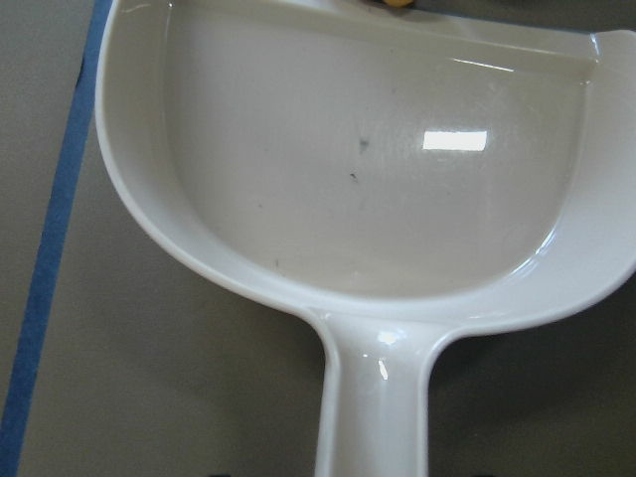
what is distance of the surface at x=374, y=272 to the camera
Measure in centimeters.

around 20.3 cm

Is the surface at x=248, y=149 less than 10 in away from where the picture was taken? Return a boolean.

true

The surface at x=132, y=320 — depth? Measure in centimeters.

around 19.1 cm

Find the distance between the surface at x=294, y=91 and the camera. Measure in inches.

around 8.6 in

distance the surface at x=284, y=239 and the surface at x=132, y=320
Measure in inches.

around 2.8 in

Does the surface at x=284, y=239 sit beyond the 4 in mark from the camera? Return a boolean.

true

